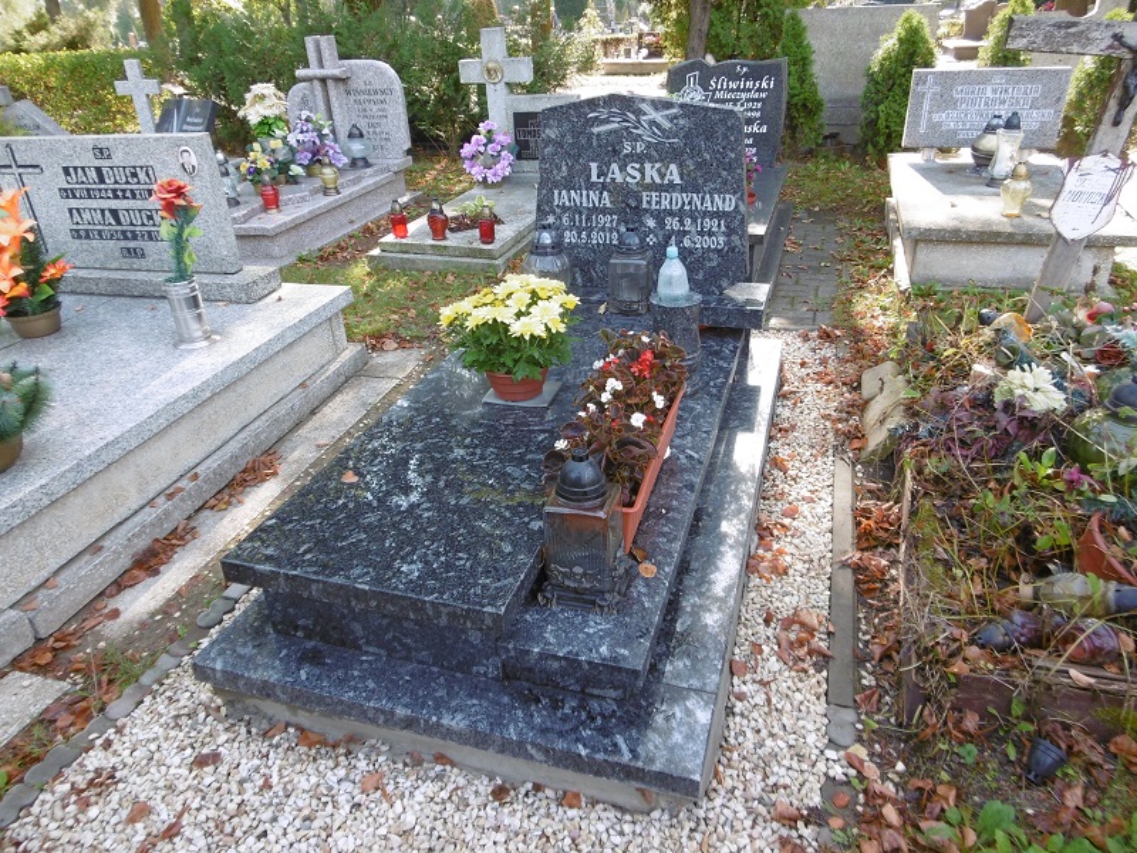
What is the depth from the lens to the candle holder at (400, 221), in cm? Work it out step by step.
Edges: (396, 199), (401, 238)
Actual size across the view ≈ 22.1 cm
Size in the image = √((401 − 396)² + (238 − 199)²) = 39 px
Focal length ≈ 790 px
Depth = focal length × actual size ÷ size in the image = 790 × 22.1 ÷ 39 = 447.7 cm
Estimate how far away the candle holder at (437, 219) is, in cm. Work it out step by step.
Edges: (435, 197), (440, 241)
Actual size across the view ≈ 24.0 cm
Size in the image = √((440 − 435)² + (241 − 197)²) = 44 px
Depth = focal length × actual size ÷ size in the image = 790 × 24.0 ÷ 44 = 430.9 cm
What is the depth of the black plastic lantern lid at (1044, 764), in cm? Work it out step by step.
Edges: (1041, 737), (1041, 784)
Actual size across the view ≈ 9.1 cm
Size in the image = 784 − 737 = 47 px
Depth = focal length × actual size ÷ size in the image = 790 × 9.1 ÷ 47 = 153.0 cm
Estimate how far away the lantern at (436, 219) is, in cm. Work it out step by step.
Edges: (437, 197), (437, 241)
Actual size across the view ≈ 23.9 cm
Size in the image = 241 − 197 = 44 px
Depth = focal length × actual size ÷ size in the image = 790 × 23.9 ÷ 44 = 429.1 cm
